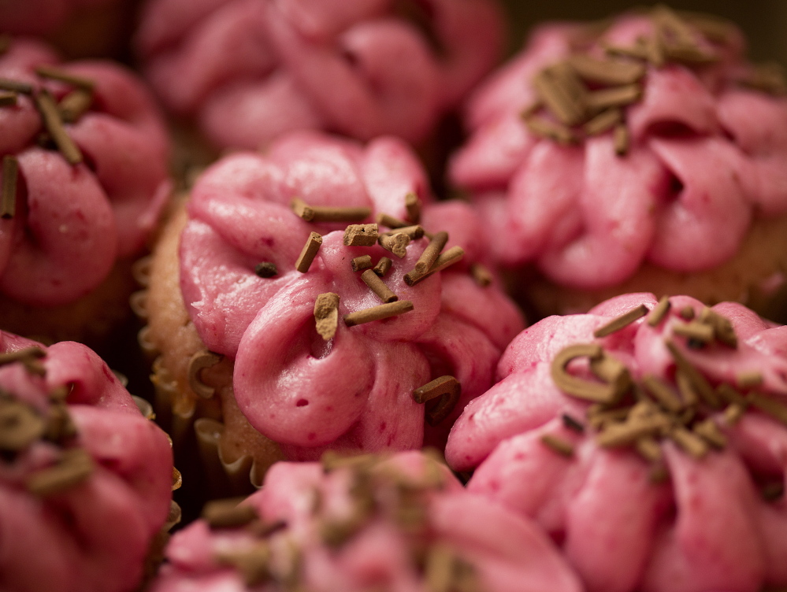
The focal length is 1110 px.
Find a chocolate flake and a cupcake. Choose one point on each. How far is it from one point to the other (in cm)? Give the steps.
Chocolate flake: at (328, 212), depth ~ 18.6 cm
Cupcake: at (319, 305), depth ~ 17.5 cm
Gap across the image ~ 1.6 cm
Depth gap = 18.6 - 17.5 = 1.1 cm
Straight-line distance = sqrt(gap across the image**2 + depth gap**2) = sqrt(1.6**2 + 1.1**2) = 1.9 cm
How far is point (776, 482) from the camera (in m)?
0.162
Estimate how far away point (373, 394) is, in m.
0.178
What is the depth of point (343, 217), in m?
0.187
